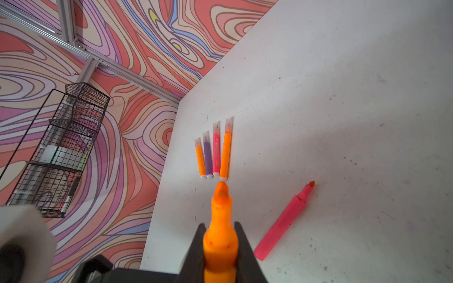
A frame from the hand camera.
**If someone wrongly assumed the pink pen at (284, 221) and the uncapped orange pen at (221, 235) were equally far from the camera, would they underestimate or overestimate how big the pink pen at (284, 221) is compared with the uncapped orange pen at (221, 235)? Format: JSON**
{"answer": "underestimate"}

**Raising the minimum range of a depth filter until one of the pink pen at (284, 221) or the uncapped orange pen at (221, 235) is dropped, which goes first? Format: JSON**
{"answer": "the uncapped orange pen"}

